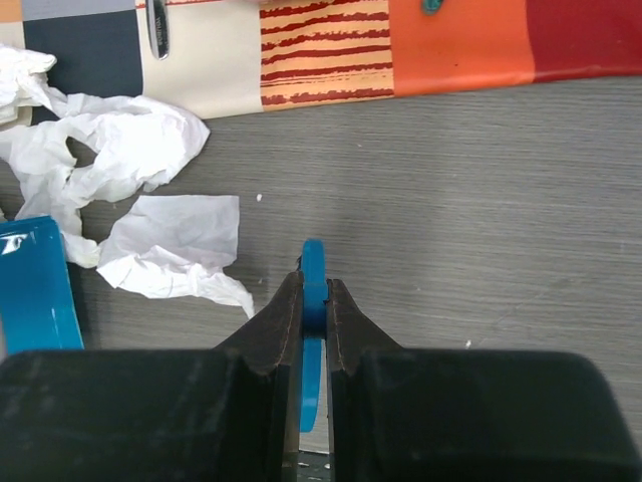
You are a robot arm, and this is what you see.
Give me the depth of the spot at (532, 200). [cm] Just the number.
27.2

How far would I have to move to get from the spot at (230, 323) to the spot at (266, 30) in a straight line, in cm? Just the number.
21.5

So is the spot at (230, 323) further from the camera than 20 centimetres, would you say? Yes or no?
yes

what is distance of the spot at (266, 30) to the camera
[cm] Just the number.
27.8

